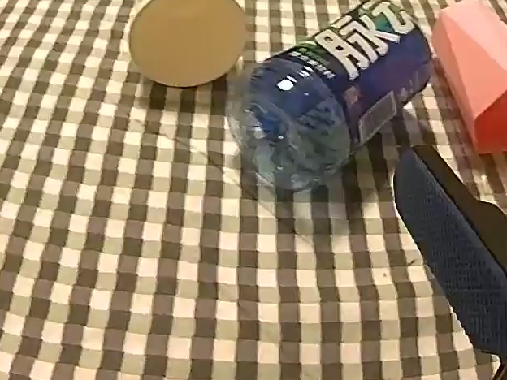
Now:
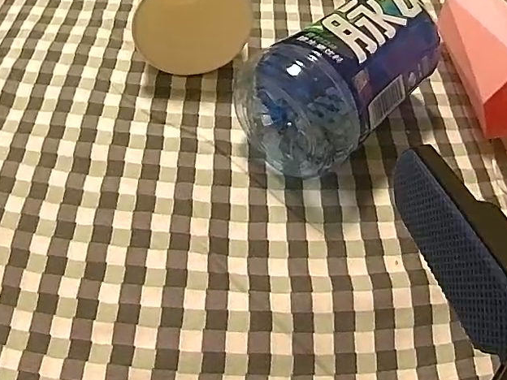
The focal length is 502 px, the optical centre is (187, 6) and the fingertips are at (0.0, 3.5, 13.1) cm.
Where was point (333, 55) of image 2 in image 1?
[325, 71]
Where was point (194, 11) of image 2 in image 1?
[190, 24]
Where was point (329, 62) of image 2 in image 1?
[320, 77]
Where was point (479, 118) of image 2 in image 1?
[471, 133]
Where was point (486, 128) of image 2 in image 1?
[477, 143]
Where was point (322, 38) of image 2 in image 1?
[314, 54]
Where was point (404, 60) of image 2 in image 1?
[396, 75]
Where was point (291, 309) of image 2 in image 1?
[279, 319]
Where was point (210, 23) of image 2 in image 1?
[205, 36]
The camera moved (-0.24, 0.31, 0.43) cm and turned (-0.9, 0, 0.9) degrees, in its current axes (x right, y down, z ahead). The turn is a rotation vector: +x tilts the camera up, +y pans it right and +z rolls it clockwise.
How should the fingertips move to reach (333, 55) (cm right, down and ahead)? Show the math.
In image 1: (325, 71)
Lens distortion: small
Without the rotation = (325, 71) rotated by (0.9, 0, -0.9) degrees = (326, 61)
Parallax in x = 326 − 333 = -7 px, too small to triangulate
Estimated depth ≈ 22.7 cm
Right of the camera ≈ 6.8 cm
Down from the camera ≈ 2.3 cm
From the fingertips = (right, down, depth) − fingertips = (6.8, 2.3, 22.7) − (0.0, 3.5, 13.1) = (6.8, -1.2, 9.6) cm
Would closing now pinch that exact spot? no
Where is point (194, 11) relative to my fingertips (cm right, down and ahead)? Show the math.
In image 1: (190, 24)
Lens distortion: small
Without the rotation = (190, 24) rotated by (0.9, 0, -0.9) degrees = (190, 16)
Parallax in y = 16 − 11 = 5 px, too small to triangulate
Estimated depth ≈ 29.1 cm
Right of the camera = (x − centre x) × depth ÷ focal length = (194 − 187) × 29.1 ÷ 502 = 0.4 cm
Down from the camera = (y − centre y) × depth ÷ focal length = (11 − 6) × 29.1 ÷ 502 = 0.3 cm
From the fingertips = (right, down, depth) − fingertips = (0.4, 0.3, 29.1) − (0.0, 3.5, 13.1) = (0.4, -3.2, 16.0) cm
Would closing now pinch that exact spot? no
